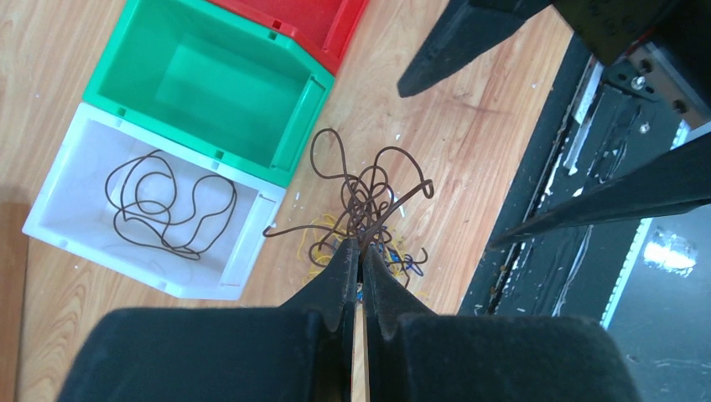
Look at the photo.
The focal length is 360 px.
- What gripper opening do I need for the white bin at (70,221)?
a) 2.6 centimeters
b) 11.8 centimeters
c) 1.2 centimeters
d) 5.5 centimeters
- b)
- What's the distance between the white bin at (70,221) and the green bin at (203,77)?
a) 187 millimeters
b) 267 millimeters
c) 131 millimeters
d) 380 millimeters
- a)
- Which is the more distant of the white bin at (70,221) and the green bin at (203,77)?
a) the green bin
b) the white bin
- a)
